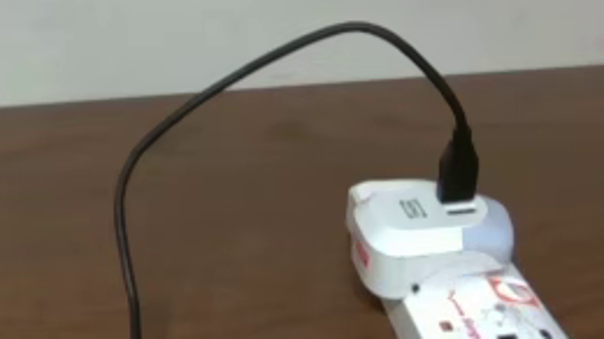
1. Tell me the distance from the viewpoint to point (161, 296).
38.5 centimetres
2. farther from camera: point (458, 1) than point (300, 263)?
yes
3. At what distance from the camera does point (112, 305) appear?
37.5 centimetres
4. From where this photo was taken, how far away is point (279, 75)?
62.5 centimetres
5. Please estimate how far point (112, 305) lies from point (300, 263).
10.5 centimetres
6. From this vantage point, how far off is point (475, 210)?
35.8 centimetres
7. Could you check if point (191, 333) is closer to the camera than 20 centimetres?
no
